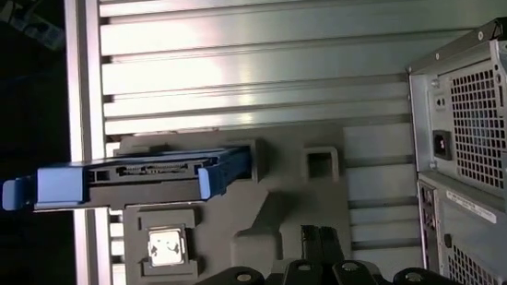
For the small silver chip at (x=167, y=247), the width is 3.4 cm.
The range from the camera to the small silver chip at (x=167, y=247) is 33.6 cm.
